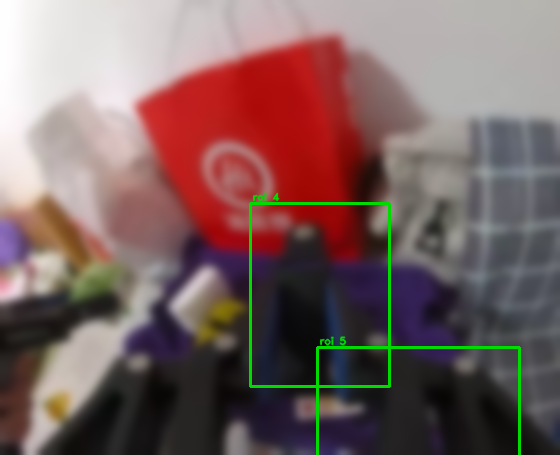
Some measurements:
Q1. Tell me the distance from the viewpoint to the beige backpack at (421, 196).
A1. around 26.1 cm

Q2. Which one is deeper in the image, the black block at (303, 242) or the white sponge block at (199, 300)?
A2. the white sponge block

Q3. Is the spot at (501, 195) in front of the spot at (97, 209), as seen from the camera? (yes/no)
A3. yes

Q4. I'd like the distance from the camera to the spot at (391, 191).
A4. around 27.6 cm

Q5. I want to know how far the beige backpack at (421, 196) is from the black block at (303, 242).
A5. around 18.8 cm

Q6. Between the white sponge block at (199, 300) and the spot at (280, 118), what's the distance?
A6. around 22.8 cm

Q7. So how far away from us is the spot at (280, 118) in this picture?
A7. around 24.4 cm

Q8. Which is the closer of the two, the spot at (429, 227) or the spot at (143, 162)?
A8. the spot at (429, 227)

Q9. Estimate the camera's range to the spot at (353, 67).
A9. around 29.7 cm

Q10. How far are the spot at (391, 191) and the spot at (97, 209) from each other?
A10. around 36.9 cm

